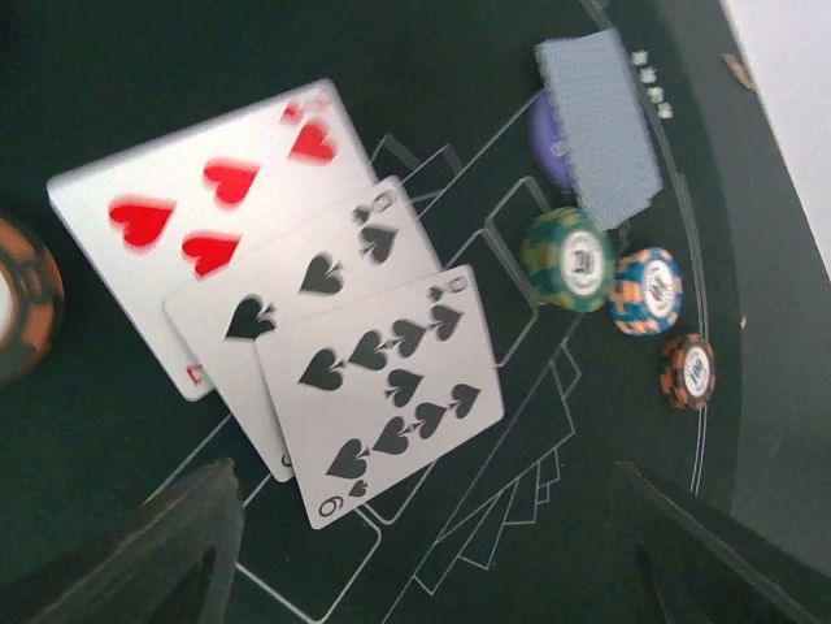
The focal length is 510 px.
To aim the arm at the face-down card, jog it 8.0 cm to the right and 4.8 cm up.
Relative to the end effector, the purple button falls on the right.
Relative to where the jaws point in the wrist view, the purple button is 4.4 cm up.
